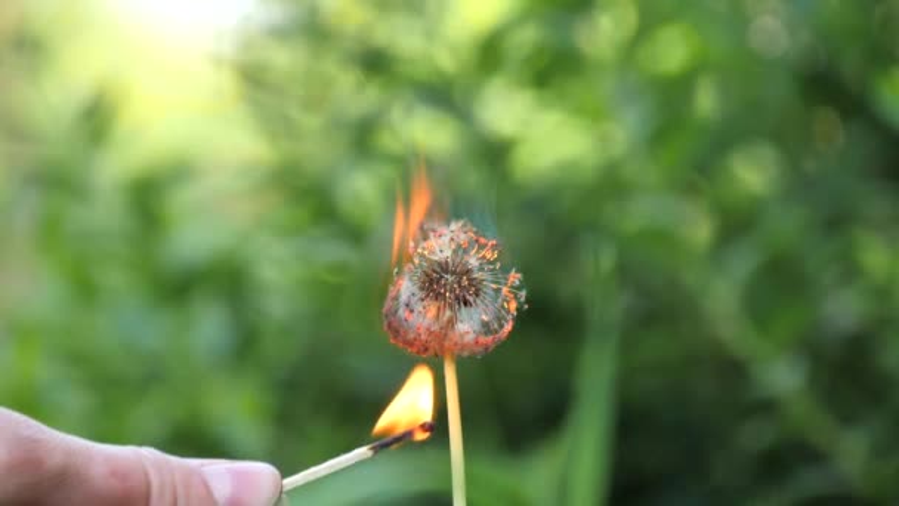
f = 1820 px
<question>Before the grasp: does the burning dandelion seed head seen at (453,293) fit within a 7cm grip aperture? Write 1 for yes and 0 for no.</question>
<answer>1</answer>
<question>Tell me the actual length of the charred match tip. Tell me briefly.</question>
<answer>My estimate is 1.2cm.</answer>
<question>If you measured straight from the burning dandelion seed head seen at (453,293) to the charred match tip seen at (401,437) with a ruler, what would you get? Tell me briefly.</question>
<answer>That's roughly 3.8cm.</answer>
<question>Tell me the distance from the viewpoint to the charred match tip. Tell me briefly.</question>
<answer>Its depth is about 32.2cm.</answer>
